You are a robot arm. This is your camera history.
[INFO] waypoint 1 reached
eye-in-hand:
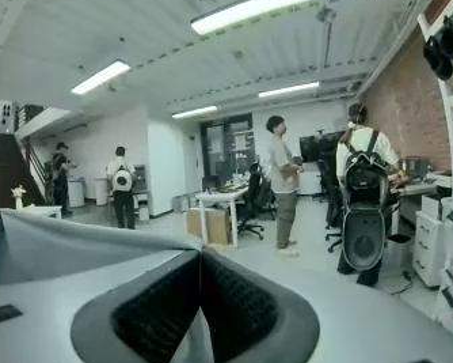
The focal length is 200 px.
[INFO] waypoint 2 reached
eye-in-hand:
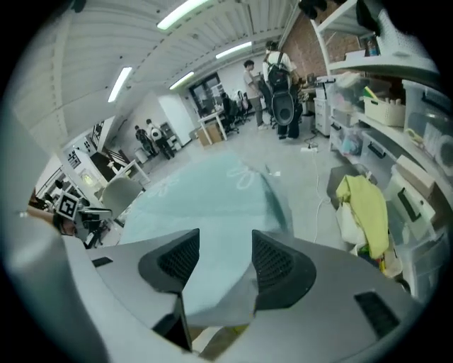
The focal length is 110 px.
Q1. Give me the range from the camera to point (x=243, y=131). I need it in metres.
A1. About 2.94 metres.

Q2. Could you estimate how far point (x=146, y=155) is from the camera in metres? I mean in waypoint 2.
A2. About 4.74 metres.

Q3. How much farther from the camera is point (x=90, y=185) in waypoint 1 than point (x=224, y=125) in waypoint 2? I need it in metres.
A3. 2.13 metres.

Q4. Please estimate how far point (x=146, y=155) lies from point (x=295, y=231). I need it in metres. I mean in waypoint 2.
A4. About 6.34 metres.

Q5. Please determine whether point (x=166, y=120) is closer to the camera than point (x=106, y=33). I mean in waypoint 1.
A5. No.

